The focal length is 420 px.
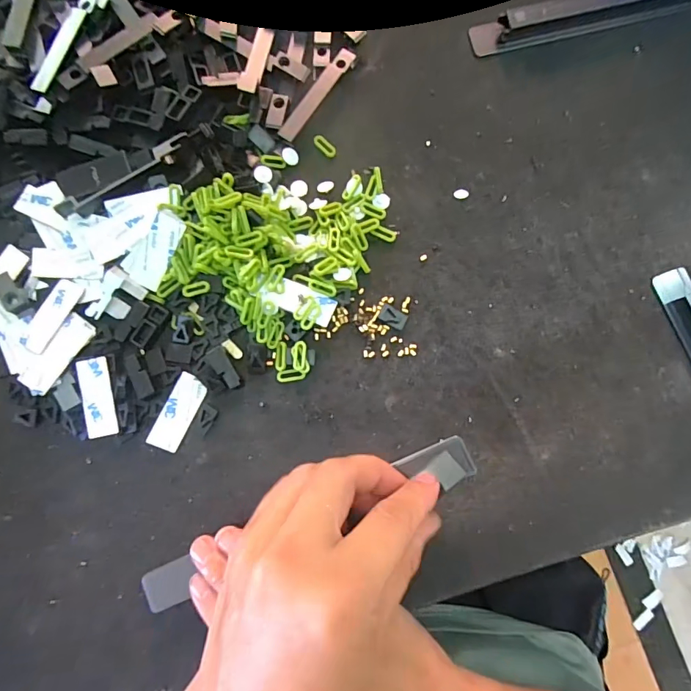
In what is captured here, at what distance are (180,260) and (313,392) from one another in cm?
12.6

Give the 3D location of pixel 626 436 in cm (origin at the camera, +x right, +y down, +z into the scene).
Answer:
(18.3, 6.0, 27.5)

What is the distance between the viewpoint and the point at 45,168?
0.303 metres

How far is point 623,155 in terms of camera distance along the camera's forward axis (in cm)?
30.2

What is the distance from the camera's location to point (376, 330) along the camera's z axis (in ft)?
0.943

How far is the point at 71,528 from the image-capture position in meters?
0.278

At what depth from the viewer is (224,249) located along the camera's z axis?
279 mm

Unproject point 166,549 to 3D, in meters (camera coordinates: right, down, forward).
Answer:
(-0.116, 0.132, 0.273)

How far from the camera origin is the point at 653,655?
893 mm

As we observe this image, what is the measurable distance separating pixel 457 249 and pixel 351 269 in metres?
0.076

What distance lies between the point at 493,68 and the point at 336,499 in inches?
12.50

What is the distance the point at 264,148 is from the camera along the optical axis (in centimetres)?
30.4

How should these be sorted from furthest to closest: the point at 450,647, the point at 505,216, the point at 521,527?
1. the point at 450,647
2. the point at 505,216
3. the point at 521,527

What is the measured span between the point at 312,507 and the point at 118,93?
1.006 feet

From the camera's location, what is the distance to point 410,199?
0.302 m

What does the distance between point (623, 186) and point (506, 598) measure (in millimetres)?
350

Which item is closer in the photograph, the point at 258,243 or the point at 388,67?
the point at 258,243

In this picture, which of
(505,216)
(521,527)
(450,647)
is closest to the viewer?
(521,527)

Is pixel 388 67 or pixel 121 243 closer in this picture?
pixel 121 243

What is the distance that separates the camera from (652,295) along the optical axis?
284mm

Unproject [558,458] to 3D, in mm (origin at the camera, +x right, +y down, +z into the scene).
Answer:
(137, 72, 272)

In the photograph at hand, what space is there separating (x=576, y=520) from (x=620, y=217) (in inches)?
8.14
